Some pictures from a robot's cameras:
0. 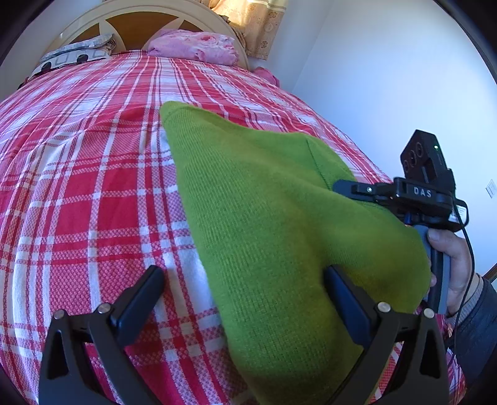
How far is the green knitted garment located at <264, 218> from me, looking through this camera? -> 4 inches
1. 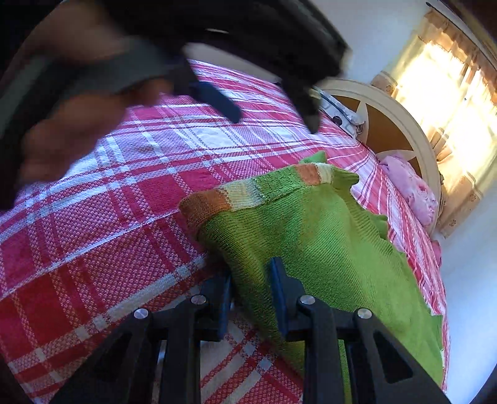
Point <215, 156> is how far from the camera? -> 7 inches
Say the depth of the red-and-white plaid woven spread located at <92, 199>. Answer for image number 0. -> 5 inches
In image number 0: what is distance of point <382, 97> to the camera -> 37 inches
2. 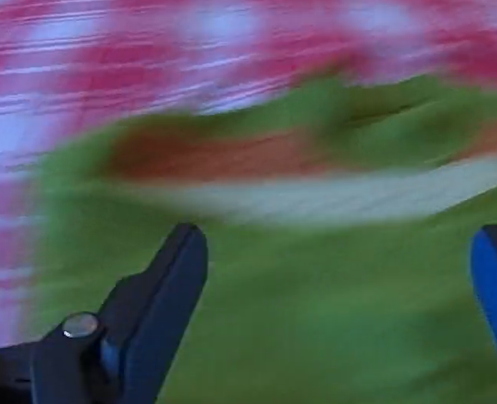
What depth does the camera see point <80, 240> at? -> 10 inches
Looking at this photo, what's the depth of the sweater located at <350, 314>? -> 8 inches
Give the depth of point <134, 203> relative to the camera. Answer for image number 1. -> 4 inches
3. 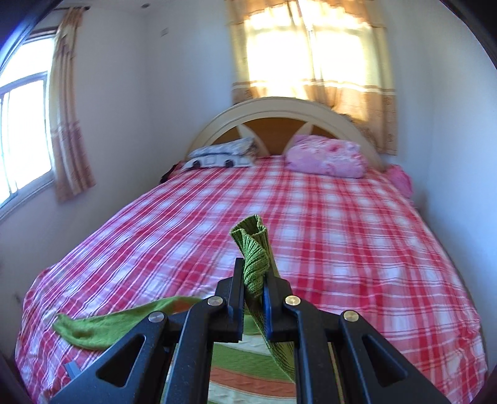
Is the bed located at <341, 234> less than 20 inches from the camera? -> no
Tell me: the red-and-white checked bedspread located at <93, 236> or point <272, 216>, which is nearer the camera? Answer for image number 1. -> the red-and-white checked bedspread located at <93, 236>
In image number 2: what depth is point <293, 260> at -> 10 inches
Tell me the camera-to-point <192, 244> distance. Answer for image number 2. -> 4 inches
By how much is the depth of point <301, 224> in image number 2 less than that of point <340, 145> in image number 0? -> 6 inches
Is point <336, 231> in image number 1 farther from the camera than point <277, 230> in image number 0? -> yes
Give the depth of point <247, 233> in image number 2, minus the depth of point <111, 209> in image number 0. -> 6 inches
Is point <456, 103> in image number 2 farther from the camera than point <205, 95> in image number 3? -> no
